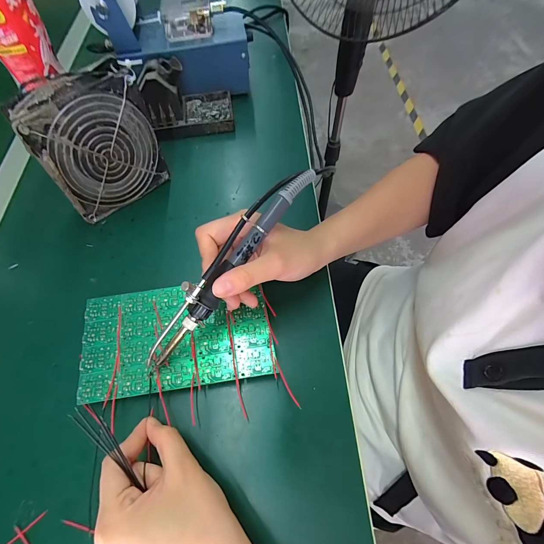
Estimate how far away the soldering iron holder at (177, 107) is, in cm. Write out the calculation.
Opposite edges: (141, 98), (230, 98)
Physical size parallel to the image plane ≈ 12.3 cm
Apparent size = 230 - 141 = 89 px
Focal length ≈ 280 px
Distance from the camera = focal length · physical size / apparent size = 280 · 12.3 / 89 = 38.7 cm
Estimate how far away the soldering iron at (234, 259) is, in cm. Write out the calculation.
Opposite edges: (309, 169), (148, 369)
Physical size parallel to the image plane ≈ 20.1 cm
Apparent size = √((309 - 148)² + (369 - 169)²) = 257 px
Distance from the camera = focal length · physical size / apparent size = 280 · 20.1 / 257 = 21.9 cm
